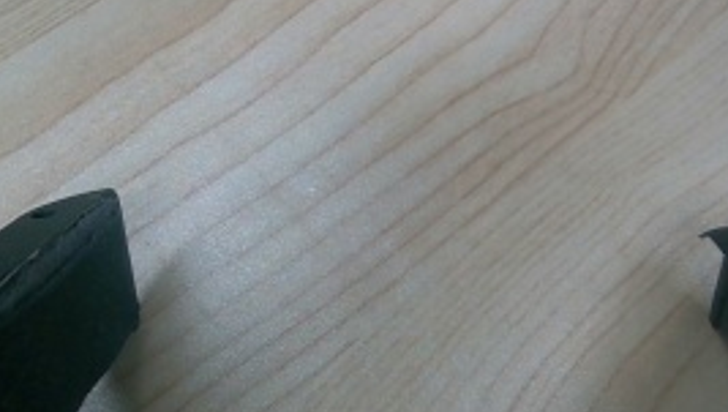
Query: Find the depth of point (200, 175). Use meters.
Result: 0.108 meters, roughly.
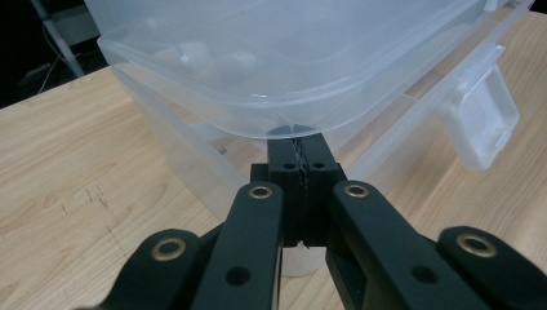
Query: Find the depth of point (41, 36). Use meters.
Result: 1.385 meters, roughly.
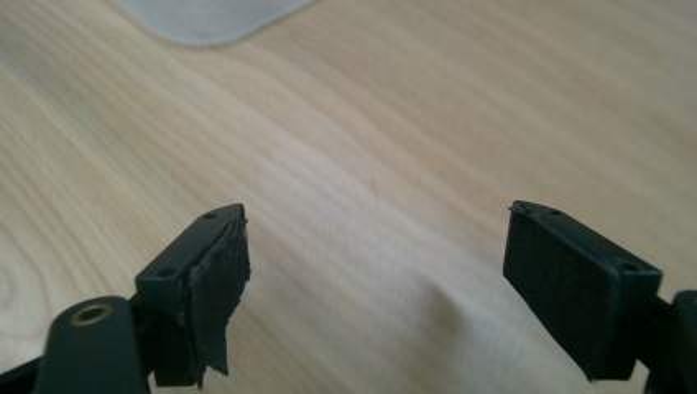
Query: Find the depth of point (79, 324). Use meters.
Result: 0.055 meters, roughly.
